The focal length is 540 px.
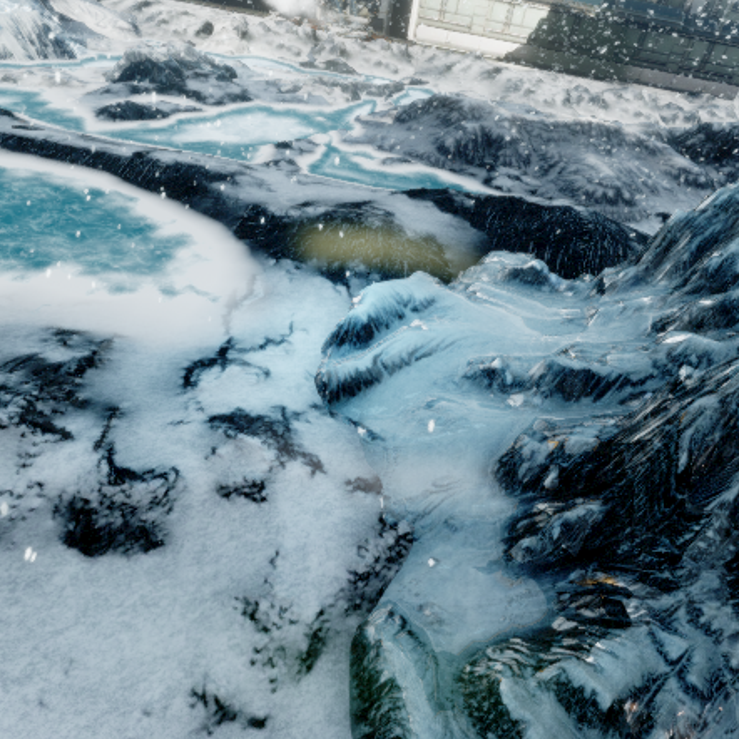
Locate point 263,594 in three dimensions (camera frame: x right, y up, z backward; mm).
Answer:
(-959, -2028, -4984)

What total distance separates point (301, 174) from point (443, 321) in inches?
291

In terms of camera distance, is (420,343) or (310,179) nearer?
(420,343)

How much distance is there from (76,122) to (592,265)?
47.5ft

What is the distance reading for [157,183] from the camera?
12.0 meters

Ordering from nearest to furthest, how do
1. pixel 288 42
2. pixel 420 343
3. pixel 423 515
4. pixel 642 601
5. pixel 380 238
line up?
pixel 642 601, pixel 423 515, pixel 420 343, pixel 380 238, pixel 288 42

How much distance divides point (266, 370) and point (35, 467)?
2.92m

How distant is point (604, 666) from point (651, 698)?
0.30 meters

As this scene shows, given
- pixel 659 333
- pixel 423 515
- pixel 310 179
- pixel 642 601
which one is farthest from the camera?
pixel 310 179

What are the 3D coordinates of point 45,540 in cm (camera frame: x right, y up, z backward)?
(-300, -157, -512)

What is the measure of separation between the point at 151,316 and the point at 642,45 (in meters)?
31.2

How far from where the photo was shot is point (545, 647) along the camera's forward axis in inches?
153

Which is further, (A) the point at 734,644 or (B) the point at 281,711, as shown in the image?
(B) the point at 281,711

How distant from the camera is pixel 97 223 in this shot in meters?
11.0

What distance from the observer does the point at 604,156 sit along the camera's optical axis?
16.8 m

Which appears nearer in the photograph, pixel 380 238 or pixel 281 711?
pixel 281 711

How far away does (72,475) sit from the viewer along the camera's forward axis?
220 inches

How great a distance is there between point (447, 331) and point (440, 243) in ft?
12.4

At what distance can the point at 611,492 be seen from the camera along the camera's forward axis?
442 cm

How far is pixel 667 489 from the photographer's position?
12.9ft

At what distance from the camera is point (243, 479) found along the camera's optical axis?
583cm

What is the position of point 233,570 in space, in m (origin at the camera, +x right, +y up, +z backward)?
(-1.27, -1.86, -5.11)

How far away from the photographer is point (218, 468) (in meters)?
5.87
